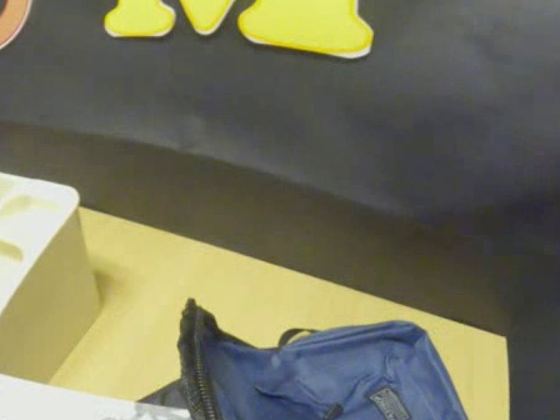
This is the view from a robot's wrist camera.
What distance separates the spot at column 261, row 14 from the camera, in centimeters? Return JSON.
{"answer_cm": 42.7}

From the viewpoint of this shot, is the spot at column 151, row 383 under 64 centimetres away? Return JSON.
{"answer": true}

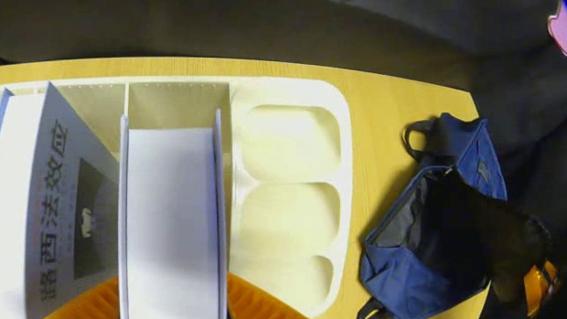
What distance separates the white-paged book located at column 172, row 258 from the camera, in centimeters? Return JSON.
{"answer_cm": 9.4}

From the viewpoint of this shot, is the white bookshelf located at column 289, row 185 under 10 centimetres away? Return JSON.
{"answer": false}

